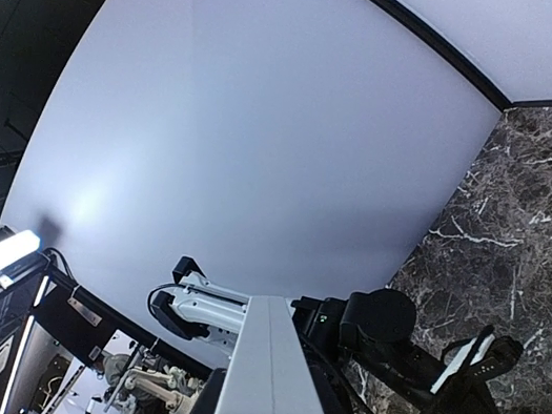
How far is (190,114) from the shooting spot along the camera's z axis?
2.494ft

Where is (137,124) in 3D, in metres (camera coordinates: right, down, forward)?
(-0.315, -0.187, 0.762)

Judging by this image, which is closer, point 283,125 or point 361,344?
point 361,344

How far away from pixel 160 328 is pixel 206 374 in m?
0.18

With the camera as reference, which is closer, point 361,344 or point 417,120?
point 361,344

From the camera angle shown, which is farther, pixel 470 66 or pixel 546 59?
pixel 470 66

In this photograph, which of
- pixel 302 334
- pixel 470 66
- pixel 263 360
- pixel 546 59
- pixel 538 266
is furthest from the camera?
pixel 470 66

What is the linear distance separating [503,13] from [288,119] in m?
0.49

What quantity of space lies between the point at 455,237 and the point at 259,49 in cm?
57.0

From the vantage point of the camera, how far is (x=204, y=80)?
0.75 metres

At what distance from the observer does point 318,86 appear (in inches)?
29.62

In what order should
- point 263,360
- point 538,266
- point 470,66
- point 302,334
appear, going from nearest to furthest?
point 263,360 < point 302,334 < point 538,266 < point 470,66

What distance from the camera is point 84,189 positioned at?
0.79m

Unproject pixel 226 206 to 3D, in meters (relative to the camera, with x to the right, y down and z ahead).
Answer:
(-0.111, -0.001, 0.802)

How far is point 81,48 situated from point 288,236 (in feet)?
2.21

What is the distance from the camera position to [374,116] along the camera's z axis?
0.77 meters

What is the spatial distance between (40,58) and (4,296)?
2.77 meters

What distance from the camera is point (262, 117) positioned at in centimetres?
76.4

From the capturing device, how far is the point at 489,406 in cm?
28.0

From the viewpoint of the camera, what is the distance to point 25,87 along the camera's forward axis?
2556 mm

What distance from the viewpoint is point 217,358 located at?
88.9cm

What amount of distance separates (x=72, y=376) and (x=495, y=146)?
4403mm

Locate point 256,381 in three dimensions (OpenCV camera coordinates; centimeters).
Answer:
(-0.4, 3.9, 7.4)
